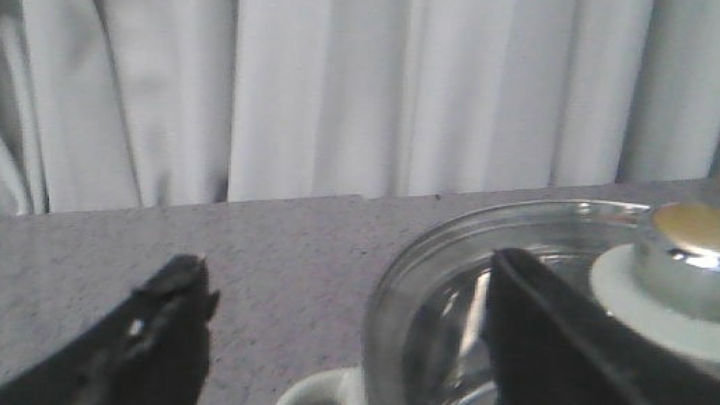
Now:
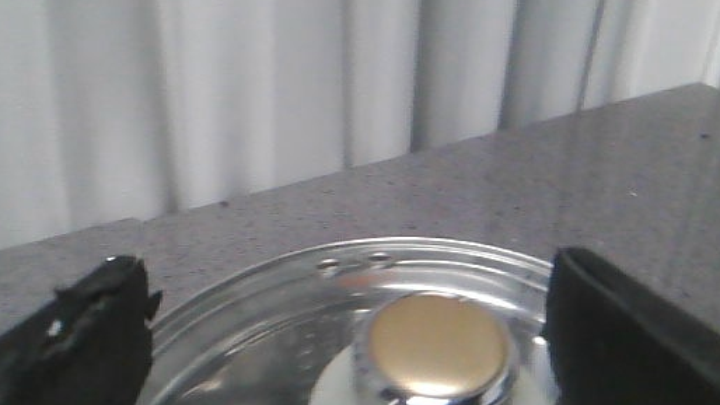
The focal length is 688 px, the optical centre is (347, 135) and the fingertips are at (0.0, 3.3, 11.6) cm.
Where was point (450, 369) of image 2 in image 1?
out of view
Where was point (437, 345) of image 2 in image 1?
[710, 232]
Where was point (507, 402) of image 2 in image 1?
out of view
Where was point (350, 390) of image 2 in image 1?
[626, 268]
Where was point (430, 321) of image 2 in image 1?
[703, 219]
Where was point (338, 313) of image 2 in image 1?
[586, 252]
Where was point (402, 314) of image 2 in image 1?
[681, 212]
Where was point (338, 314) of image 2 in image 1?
[586, 253]
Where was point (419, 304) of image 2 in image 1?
[693, 211]
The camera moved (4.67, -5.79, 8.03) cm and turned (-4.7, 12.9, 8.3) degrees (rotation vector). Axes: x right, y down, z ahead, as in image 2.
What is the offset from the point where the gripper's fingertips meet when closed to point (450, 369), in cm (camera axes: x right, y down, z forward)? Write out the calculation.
In image 1: out of view, so can't triangulate
Depth by eye ≈ 17.8 cm
Right of the camera = (x − centre x) × depth / focal length = (450 − 347) × 17.8 / 688 = 2.7 cm
Down from the camera = (y − centre y) × depth / focal length = (369 − 135) × 17.8 / 688 = 6.1 cm
From the fingertips = (right, down, depth) − fingertips = (2.7, 6.1, 17.8) − (0.0, 3.3, 11.6) = (2.7, 2.8, 6.2) cm
Would the fingertips close on that exact spot? no
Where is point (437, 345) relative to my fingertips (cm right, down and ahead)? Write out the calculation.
In image 1: (710, 232)
Lens distortion: small
Corrected for the turn = (710, 232) rotated by (4.7, -12.9, -8.3) degrees = (534, 131)
Shift in y = 131 − 345 = -214 px
Pixels from centre = 131 − 135 = -4 px
Depth = (focal length × move down − pixels from centre × move ahead) / shift = (688 × (-5.79) − (-4) × 8.03) / (-214) = (-3983.52 − (-32.12)) / (-214) = -3951.4 / (-214) = 18.5 cm
Right of the camera = (x − centre x) × depth / focal length = (437 − 347) × 18.5 / 688 = 2.4 cm
Down from the camera = (y − centre y) × depth / focal length = (345 − 135) × 18.5 / 688 = 5.6 cm
From the fingertips = (right, down, depth) − fingertips = (2.4, 5.6, 18.5) − (0.0, 3.3, 11.6) = (2.4, 2.3, 6.9) cm
Would the fingertips close on that exact spot? no
